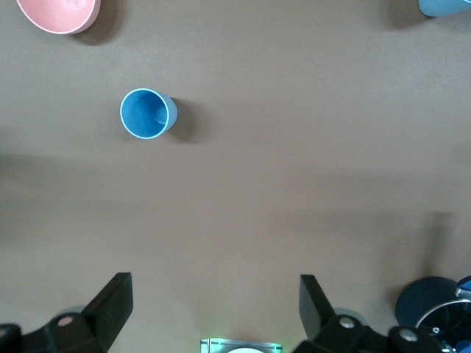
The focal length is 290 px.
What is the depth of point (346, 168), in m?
0.56
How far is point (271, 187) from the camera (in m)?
0.58
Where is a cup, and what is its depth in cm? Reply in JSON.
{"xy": [148, 110], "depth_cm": 53.7}
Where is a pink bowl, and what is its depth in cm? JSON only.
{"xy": [56, 16], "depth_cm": 50.4}
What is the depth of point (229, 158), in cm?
56.7
